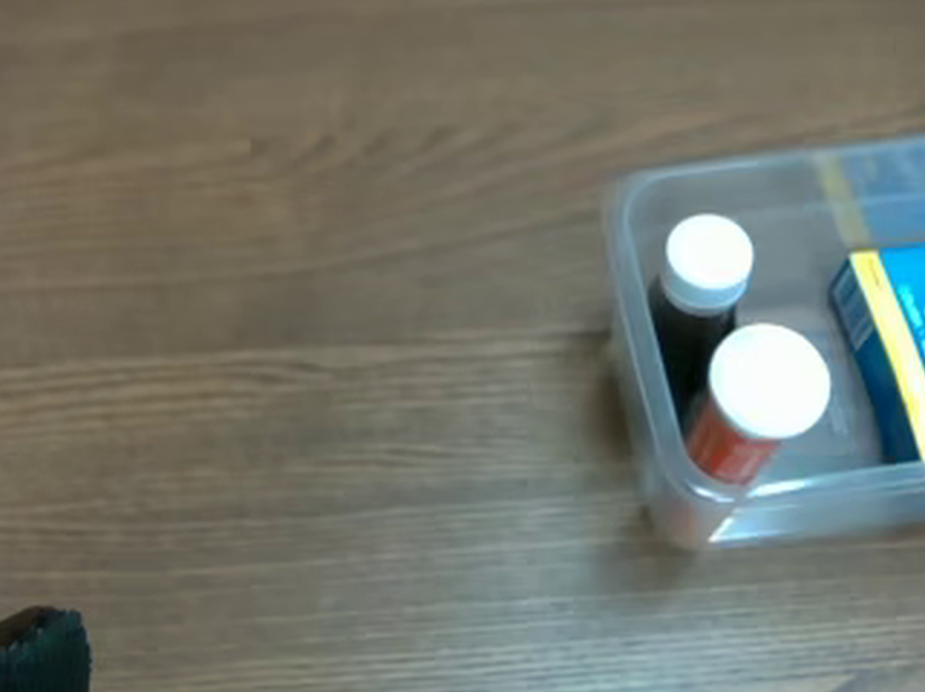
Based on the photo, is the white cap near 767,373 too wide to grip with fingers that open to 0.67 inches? Yes.
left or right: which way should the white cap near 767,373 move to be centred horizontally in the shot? Left.
